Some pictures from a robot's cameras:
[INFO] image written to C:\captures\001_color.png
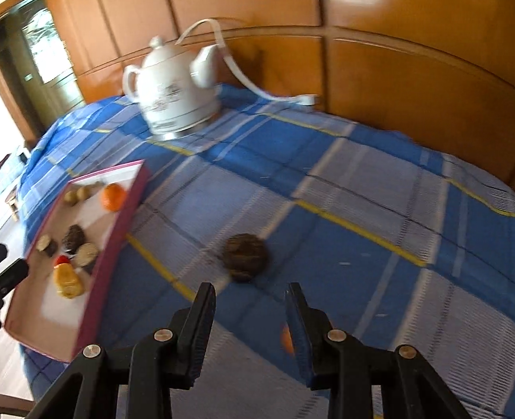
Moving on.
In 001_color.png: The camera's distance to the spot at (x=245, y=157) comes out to 0.347 m.
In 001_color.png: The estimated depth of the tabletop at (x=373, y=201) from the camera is 0.268 m.
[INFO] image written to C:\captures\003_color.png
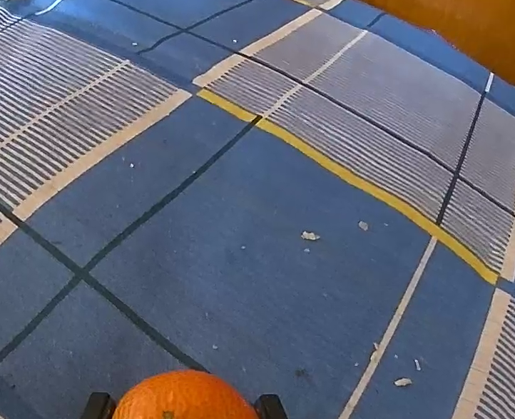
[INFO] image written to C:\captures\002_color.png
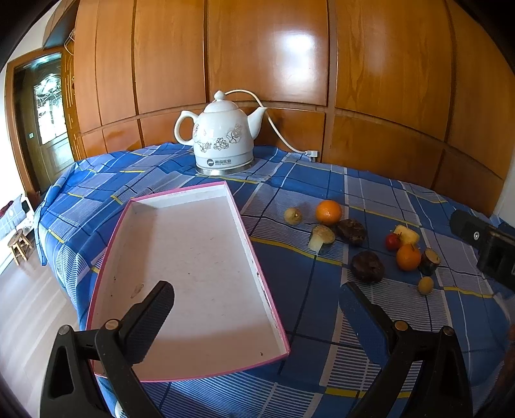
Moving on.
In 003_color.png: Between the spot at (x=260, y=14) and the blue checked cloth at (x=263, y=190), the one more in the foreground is the blue checked cloth at (x=263, y=190).
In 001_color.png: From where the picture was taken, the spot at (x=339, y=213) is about 0.264 m away.
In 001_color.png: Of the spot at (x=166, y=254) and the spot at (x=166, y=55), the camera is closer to the spot at (x=166, y=254).
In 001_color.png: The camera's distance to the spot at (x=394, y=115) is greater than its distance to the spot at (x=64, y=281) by 0.149 m.
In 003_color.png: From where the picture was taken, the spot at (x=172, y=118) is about 0.196 m away.
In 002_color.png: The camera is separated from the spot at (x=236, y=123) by 0.395 m.
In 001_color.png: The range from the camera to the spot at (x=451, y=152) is 0.314 m.
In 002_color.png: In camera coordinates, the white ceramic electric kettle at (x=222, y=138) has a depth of 0.397 m.
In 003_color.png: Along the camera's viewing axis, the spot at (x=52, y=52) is 0.218 m out.
